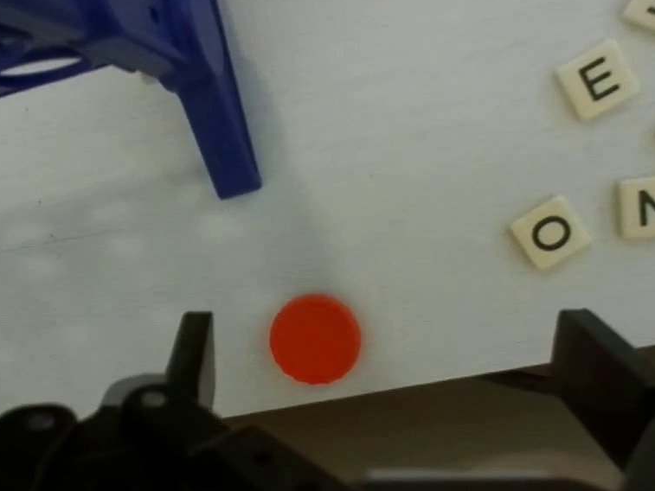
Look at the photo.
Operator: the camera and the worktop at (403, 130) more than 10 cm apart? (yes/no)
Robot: Yes
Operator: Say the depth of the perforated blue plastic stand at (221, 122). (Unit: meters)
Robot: About 0.202 m
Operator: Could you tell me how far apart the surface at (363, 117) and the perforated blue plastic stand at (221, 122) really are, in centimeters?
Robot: About 4.7 cm
